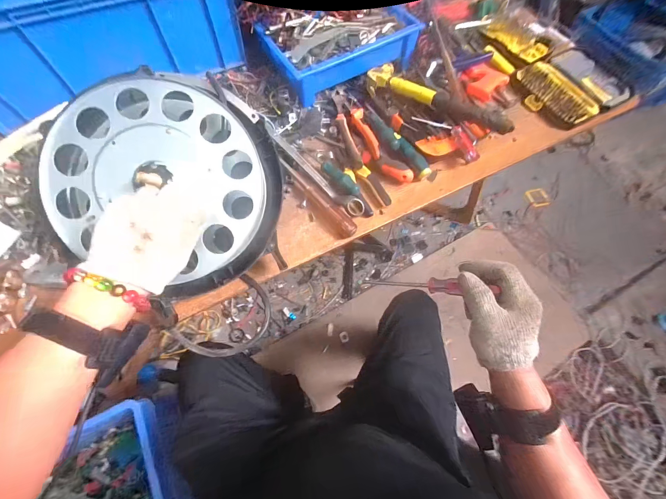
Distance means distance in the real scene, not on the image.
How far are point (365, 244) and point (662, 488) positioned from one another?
1.390 meters

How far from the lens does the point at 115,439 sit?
2.514ft

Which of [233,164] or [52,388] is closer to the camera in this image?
[52,388]

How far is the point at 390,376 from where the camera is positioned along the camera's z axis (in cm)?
53.9

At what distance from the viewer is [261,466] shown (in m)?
0.443

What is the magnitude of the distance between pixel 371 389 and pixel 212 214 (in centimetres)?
44.4

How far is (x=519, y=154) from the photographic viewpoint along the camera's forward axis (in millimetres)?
564

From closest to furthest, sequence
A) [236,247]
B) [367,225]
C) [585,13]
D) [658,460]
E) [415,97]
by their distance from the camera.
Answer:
[236,247]
[367,225]
[415,97]
[658,460]
[585,13]

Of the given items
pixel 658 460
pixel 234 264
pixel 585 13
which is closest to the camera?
pixel 234 264

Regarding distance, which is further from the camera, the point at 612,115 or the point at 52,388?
the point at 612,115

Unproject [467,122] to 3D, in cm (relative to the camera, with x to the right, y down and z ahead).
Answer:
(27.2, -25.6, 57.0)

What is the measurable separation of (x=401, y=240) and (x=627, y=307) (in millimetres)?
1079

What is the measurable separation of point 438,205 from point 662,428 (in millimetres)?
1263

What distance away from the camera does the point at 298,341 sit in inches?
42.65

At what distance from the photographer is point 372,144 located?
0.515m

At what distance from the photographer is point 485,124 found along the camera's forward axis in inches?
21.43

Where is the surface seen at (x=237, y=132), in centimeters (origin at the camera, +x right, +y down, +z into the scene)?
(-12.7, -15.6, 37.6)

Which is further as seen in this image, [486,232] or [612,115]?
[486,232]

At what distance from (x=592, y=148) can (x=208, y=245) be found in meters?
2.242

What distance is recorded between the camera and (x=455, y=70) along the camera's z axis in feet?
1.972

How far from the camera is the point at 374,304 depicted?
3.743 ft

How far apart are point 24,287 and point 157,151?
300 millimetres

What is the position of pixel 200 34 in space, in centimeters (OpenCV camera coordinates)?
(-25.3, -41.2, 54.0)
